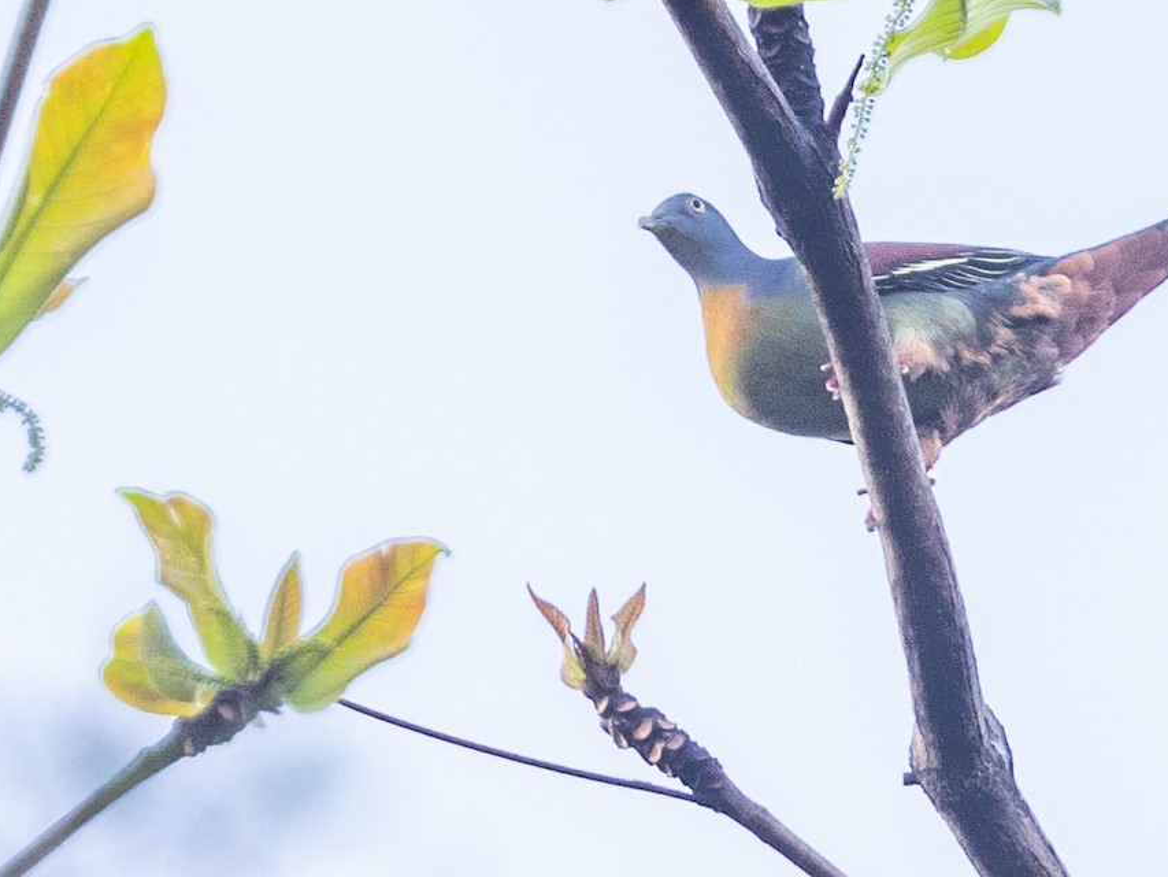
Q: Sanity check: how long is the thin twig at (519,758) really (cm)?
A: 18 cm
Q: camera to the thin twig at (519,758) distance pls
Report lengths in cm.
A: 122 cm
